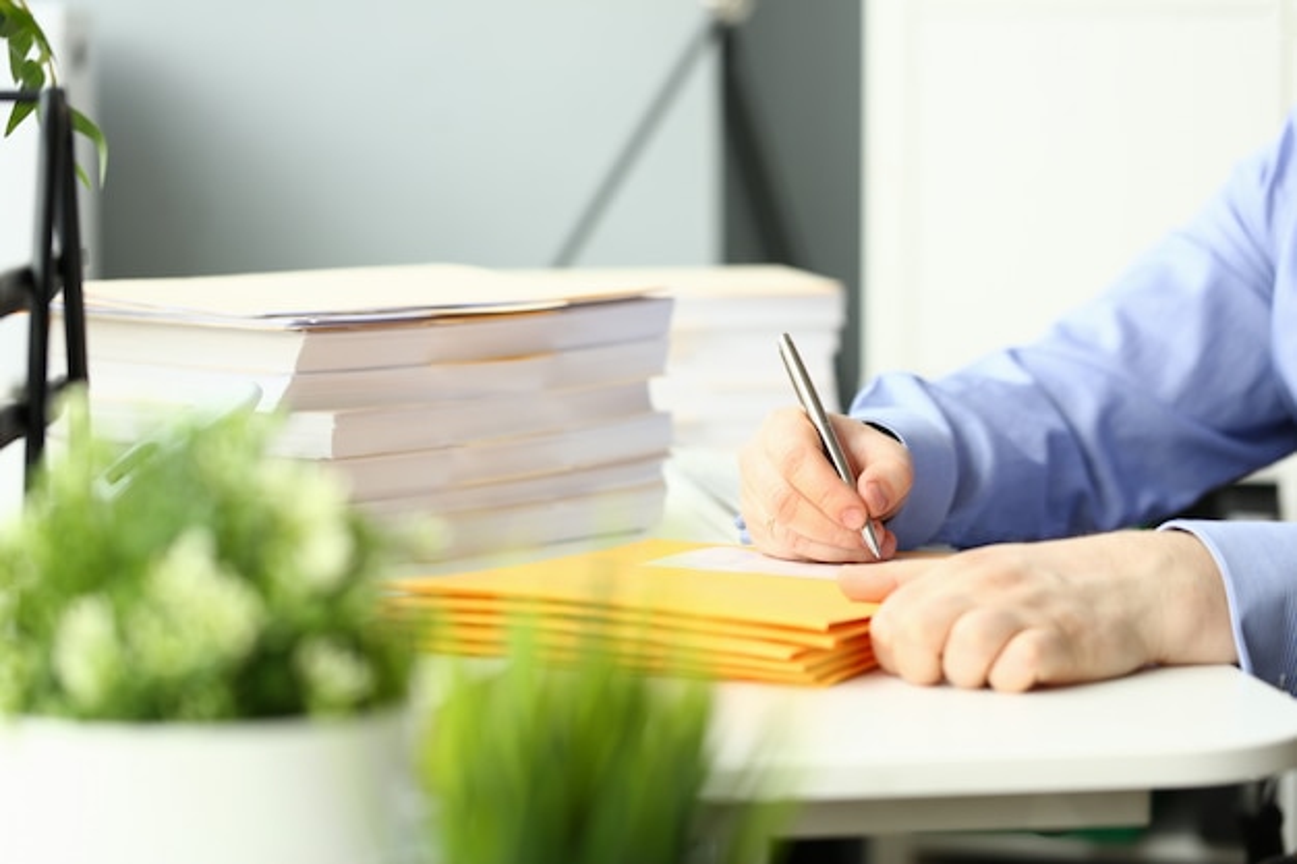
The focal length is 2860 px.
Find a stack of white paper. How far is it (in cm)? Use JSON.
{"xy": [417, 386], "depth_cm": 162.8}
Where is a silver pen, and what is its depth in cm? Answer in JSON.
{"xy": [823, 429], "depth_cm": 166.6}
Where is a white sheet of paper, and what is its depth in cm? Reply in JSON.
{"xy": [746, 562], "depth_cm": 156.7}
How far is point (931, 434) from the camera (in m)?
1.81
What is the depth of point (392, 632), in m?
0.98
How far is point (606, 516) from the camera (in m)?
1.75
